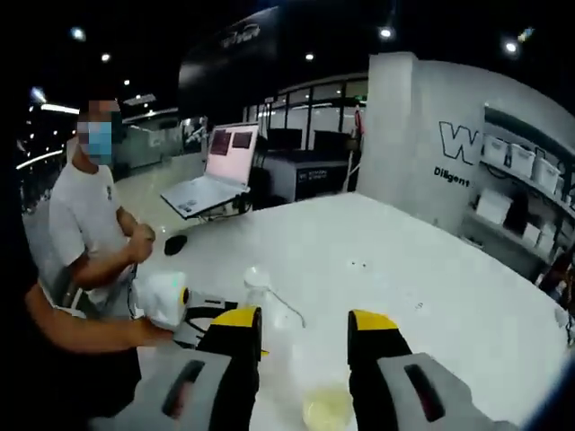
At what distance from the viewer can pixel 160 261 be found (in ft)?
1.47

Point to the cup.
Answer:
[327,408]

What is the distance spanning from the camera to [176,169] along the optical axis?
3.74 meters

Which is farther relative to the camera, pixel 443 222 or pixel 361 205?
pixel 443 222

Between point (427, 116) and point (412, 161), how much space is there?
75.6 centimetres

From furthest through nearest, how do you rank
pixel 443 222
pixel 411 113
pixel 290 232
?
pixel 443 222 > pixel 411 113 > pixel 290 232

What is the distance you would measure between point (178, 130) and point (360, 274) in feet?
17.50

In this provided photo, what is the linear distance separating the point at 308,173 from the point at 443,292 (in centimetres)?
229.0

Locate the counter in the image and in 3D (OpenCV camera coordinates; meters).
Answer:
(377, 269), at (0.234, 0.138, 0.497)

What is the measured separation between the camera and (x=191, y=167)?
391.3cm

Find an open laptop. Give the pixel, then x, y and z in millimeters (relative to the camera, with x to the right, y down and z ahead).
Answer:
[210,179], at (-381, -191, 774)

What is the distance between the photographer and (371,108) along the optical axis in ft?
7.72

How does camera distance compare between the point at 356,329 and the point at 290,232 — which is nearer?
the point at 356,329

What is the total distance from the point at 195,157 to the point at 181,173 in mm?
520

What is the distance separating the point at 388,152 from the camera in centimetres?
239.6

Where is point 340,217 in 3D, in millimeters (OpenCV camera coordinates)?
(197, -18, 819)

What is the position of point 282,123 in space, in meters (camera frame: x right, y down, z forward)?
(-0.371, -2.694, 4.702)

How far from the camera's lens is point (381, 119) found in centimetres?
230.2

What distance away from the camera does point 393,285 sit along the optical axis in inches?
17.25

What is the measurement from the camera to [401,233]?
71.3 cm
